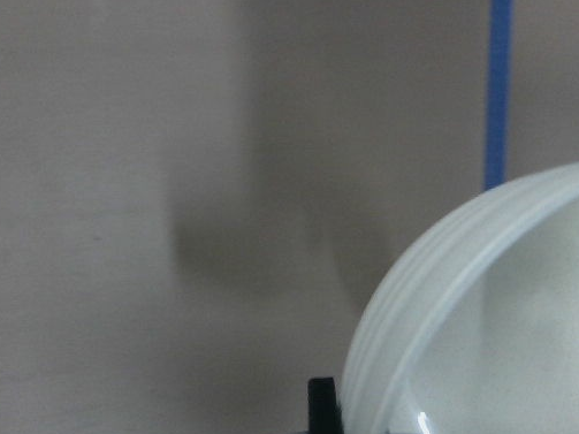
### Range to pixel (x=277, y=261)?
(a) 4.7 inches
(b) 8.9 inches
(b) 8.9 inches

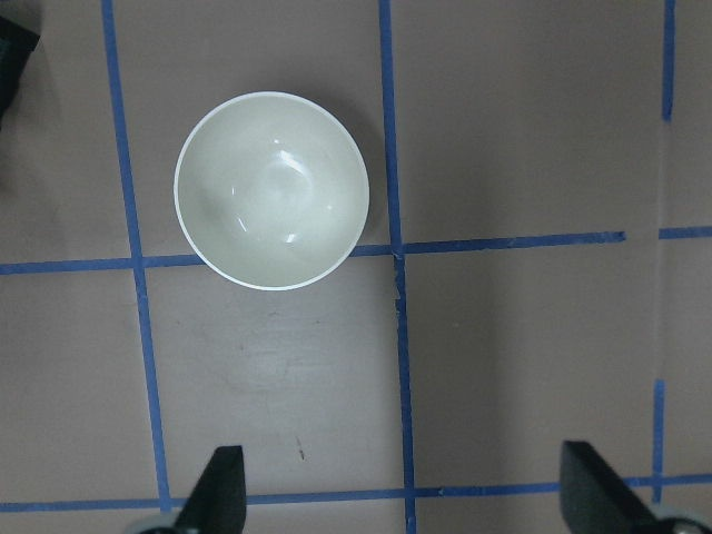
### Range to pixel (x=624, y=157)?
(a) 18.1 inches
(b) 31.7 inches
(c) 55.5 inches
(a) 18.1 inches

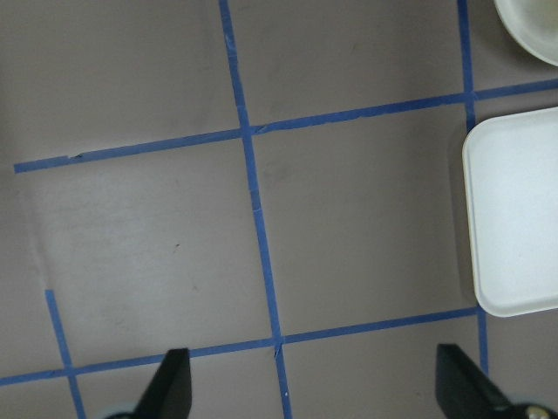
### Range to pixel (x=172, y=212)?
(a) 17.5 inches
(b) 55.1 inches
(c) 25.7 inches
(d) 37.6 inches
(a) 17.5 inches

